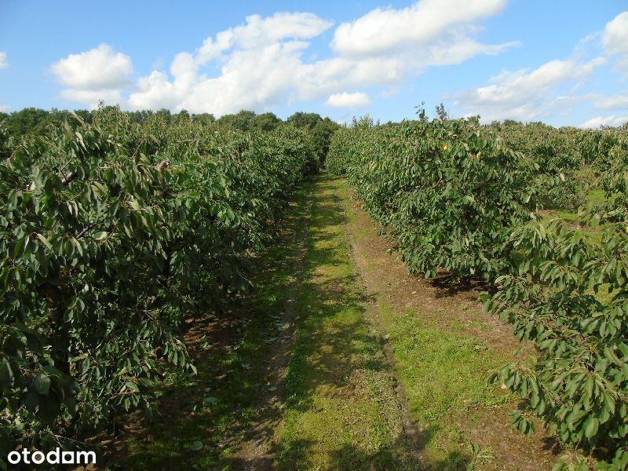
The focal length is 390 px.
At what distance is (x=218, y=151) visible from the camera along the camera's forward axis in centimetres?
1012

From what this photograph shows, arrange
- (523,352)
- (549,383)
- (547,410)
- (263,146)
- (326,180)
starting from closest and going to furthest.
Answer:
(549,383), (547,410), (523,352), (263,146), (326,180)

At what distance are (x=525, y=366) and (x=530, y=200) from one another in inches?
238

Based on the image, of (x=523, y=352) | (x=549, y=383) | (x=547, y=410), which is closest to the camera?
(x=549, y=383)

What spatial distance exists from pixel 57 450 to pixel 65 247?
185cm

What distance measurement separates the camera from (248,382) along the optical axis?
7535mm

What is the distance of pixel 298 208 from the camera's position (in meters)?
25.3

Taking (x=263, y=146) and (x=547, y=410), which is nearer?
(x=547, y=410)

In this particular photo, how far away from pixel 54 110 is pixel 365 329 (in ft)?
167

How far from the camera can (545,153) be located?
2138cm

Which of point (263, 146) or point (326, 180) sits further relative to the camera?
point (326, 180)

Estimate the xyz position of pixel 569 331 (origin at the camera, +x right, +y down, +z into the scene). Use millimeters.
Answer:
(2956, 1112, 4461)

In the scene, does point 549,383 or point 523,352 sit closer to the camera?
point 549,383

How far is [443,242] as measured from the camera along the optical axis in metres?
10.2

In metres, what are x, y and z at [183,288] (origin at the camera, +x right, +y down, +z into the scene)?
(-2.14, 0.87, 6.32)

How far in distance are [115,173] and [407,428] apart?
18.1 ft

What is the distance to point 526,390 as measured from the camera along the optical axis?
400 cm

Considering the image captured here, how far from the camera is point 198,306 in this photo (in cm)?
772

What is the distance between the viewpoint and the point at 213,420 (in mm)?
6508

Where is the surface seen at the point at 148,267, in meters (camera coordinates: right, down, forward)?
(-2.40, 0.46, 5.59)

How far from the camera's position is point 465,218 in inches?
381

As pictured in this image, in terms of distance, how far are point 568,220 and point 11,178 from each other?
70.6 ft

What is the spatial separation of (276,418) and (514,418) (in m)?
3.73
